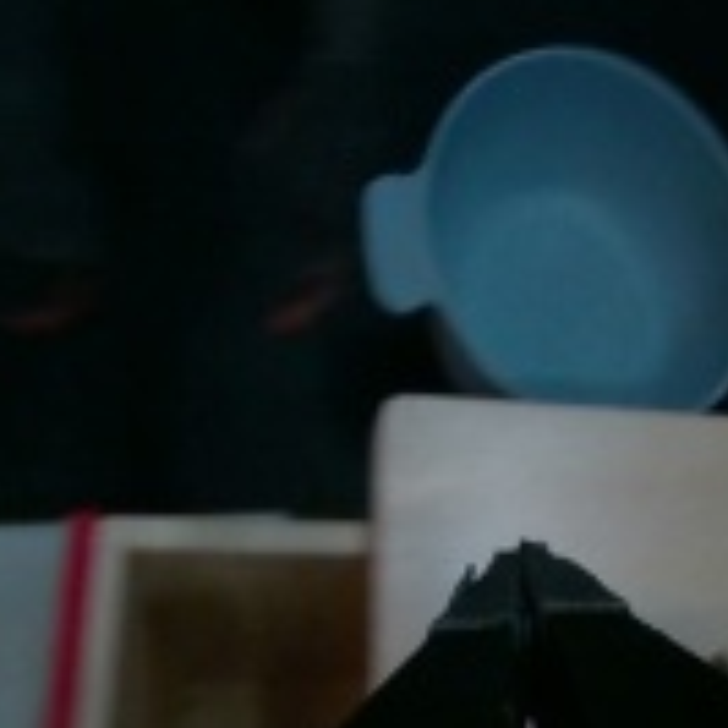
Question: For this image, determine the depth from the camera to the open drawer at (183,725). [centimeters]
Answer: 26.1

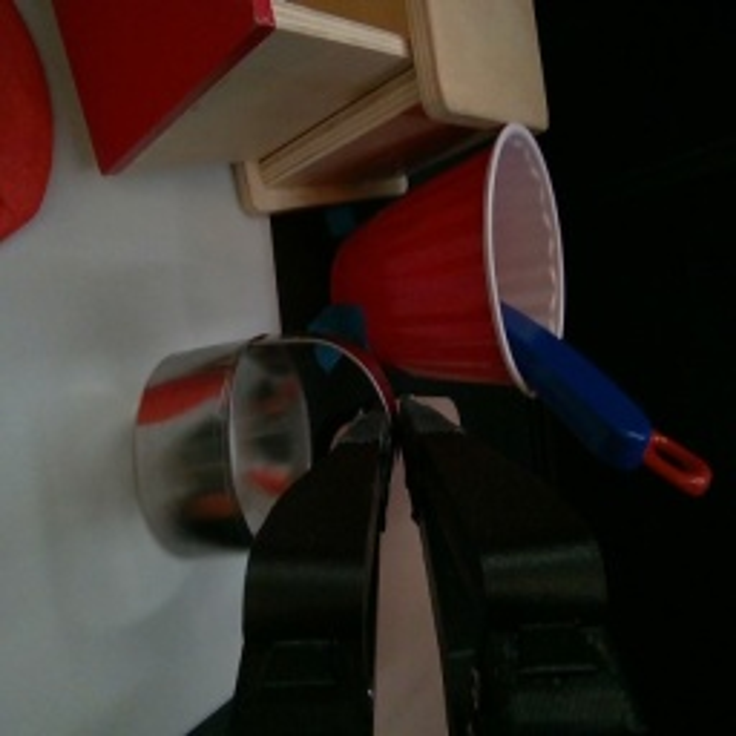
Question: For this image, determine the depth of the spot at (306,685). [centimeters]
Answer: 6.7

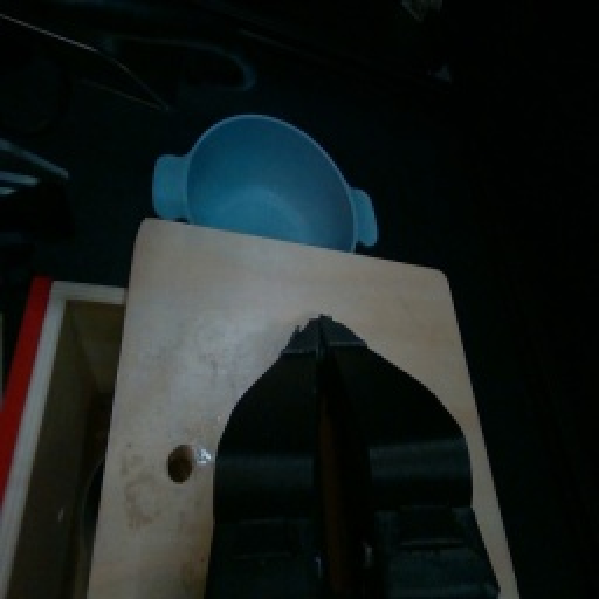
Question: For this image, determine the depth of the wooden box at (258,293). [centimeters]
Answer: 13.9

